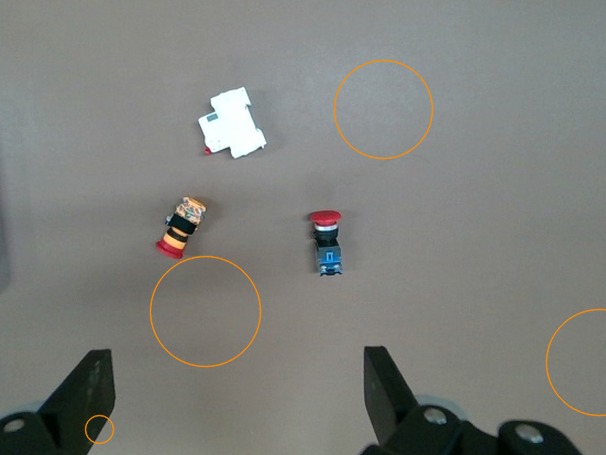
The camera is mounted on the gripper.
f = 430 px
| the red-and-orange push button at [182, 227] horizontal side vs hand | left |
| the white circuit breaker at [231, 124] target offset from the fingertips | 3 cm to the left, 11 cm up, 36 cm forward |
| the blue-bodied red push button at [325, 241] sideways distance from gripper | 9 cm to the right |
